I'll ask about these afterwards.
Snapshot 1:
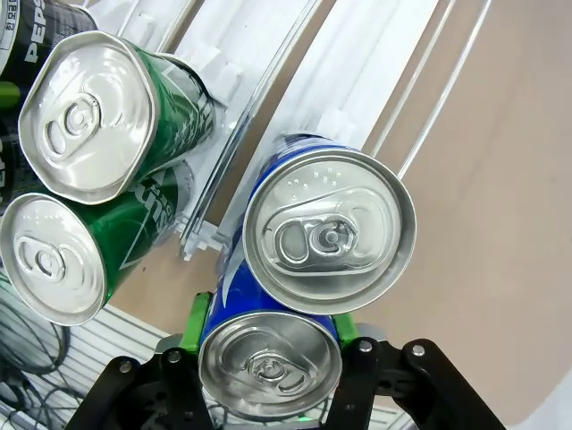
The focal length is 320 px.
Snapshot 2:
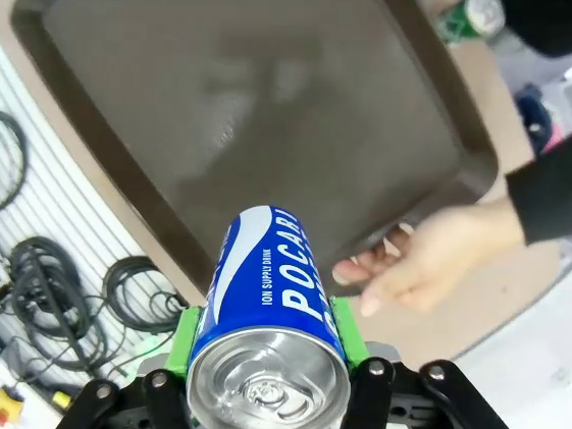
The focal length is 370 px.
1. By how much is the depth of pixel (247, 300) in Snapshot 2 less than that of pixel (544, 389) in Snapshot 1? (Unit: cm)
22.7
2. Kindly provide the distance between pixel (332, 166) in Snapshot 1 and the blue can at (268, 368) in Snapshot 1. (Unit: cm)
7.1
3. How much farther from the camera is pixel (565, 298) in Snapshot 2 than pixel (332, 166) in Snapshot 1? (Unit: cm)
146.9
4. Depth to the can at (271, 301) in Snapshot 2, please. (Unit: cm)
11.2
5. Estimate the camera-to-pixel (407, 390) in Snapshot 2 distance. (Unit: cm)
9.5
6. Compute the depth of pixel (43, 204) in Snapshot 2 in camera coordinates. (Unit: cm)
62.9
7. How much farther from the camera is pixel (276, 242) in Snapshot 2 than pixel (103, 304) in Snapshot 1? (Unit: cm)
5.9
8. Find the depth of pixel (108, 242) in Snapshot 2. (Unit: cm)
66.4
